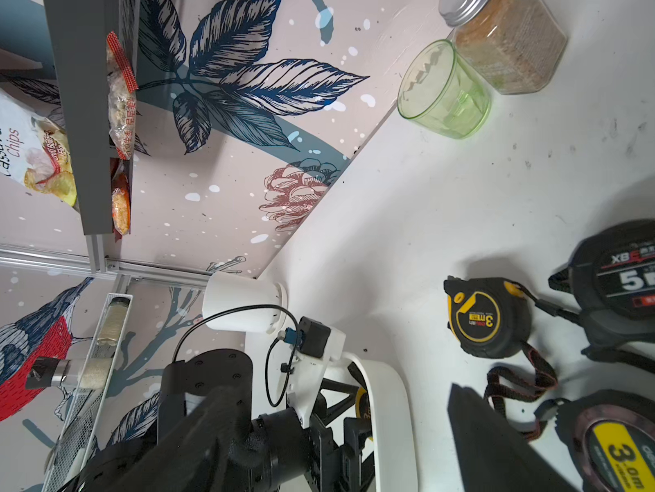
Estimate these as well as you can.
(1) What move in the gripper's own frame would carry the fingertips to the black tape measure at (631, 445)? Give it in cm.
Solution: Travel 15.5cm to the right, 6.8cm down and 2.5cm forward.
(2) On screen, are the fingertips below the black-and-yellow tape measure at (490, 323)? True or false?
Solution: True.
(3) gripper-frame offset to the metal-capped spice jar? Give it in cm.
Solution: To get to the metal-capped spice jar: 13.1cm to the right, 12.5cm up and 19.9cm forward.
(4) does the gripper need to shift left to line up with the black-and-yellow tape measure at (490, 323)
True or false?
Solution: false
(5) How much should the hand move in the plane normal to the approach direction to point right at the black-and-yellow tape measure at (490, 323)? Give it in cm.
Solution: To center the black-and-yellow tape measure at (490, 323) on the tool axis, the gripper moves 12.0cm to the right and 6.6cm down.
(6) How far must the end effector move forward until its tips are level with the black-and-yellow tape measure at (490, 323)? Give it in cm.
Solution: Approximately 11.1cm.
